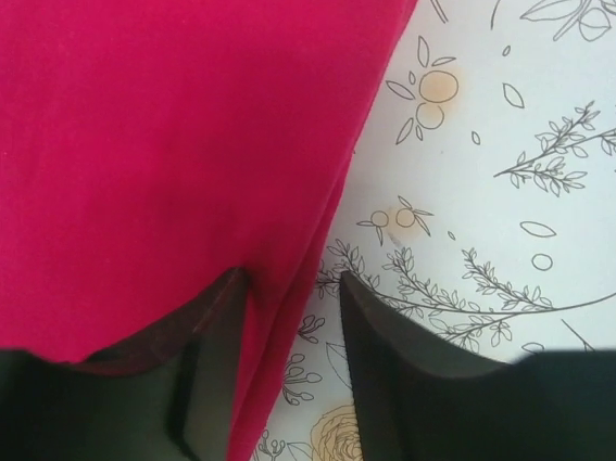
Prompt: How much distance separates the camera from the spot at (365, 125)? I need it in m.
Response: 0.153 m

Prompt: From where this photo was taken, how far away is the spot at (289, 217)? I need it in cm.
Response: 15.1 cm

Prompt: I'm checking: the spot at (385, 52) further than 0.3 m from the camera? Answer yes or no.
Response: No

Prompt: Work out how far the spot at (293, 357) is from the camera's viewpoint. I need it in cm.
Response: 16.7 cm

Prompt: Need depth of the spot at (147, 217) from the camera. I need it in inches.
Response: 6.2 in

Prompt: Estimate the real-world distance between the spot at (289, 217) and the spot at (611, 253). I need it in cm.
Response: 10.7 cm

